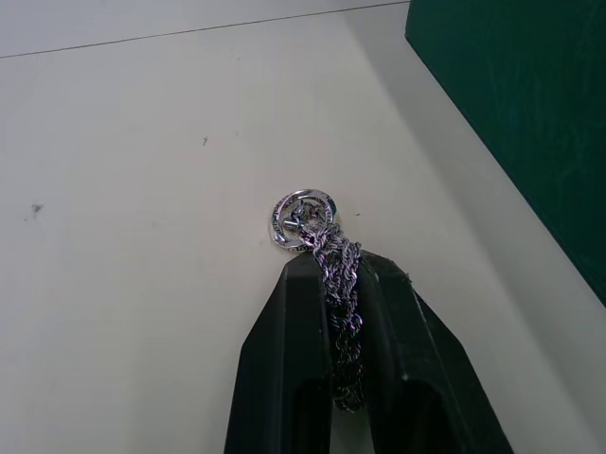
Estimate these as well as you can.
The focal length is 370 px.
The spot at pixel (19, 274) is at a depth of eleven centimetres.
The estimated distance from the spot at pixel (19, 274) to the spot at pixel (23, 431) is five centimetres.
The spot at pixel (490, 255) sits eleven centimetres from the camera.
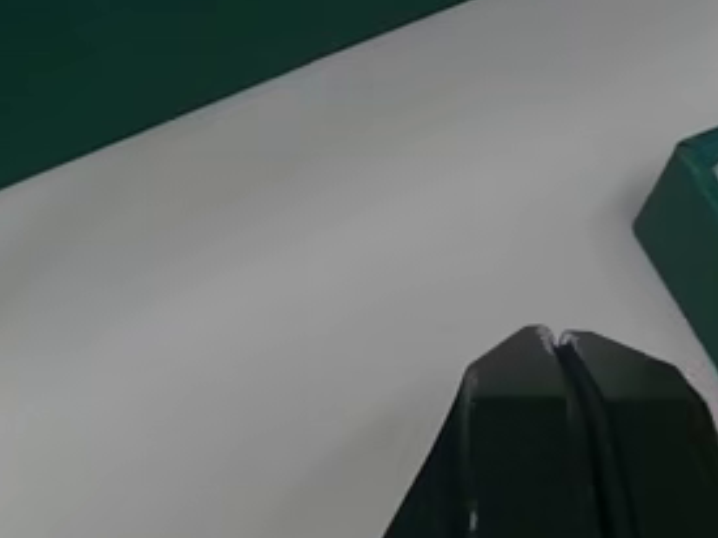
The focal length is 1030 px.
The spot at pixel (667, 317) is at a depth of fourteen centimetres.
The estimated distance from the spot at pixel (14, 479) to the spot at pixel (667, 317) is nine centimetres.
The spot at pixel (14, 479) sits thirteen centimetres from the camera.
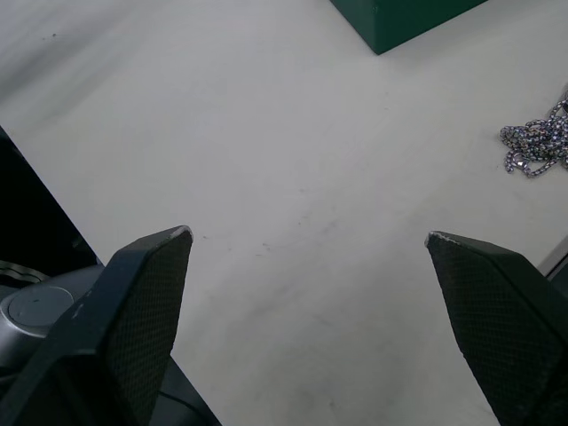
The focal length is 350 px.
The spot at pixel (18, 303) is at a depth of thirty-two centimetres.
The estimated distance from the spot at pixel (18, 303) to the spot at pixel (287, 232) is thirty centimetres.
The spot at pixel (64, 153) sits twenty-six centimetres from the camera.
